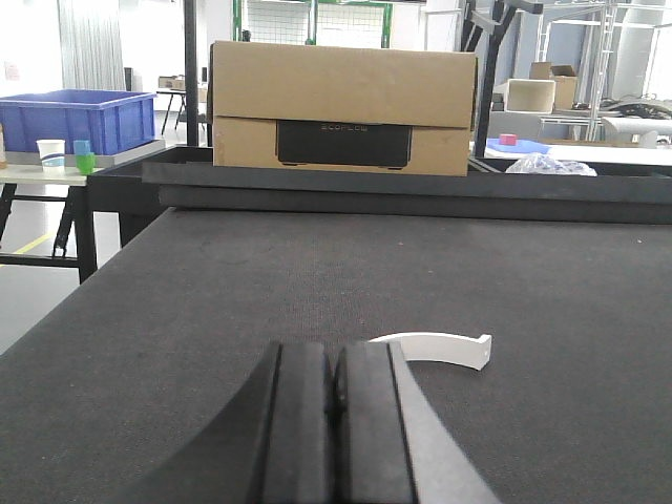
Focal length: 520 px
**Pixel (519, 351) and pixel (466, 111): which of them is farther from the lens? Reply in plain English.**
Pixel (466, 111).

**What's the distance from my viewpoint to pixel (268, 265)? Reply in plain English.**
26.3 inches.

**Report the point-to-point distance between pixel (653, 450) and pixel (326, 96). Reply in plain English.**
Around 27.2 inches.

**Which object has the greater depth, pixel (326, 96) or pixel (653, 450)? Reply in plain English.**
That would be pixel (326, 96).

